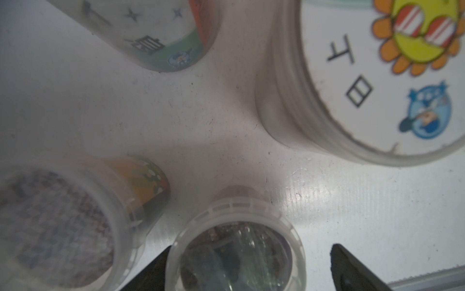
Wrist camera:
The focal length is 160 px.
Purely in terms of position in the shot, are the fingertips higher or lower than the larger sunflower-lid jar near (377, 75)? lower
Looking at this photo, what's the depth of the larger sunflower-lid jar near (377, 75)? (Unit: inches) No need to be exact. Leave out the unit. 2
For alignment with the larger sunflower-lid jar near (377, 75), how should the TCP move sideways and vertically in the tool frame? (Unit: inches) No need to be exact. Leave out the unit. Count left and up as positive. [-1, 3]
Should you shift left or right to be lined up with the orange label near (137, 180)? left
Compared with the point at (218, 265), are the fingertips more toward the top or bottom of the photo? top
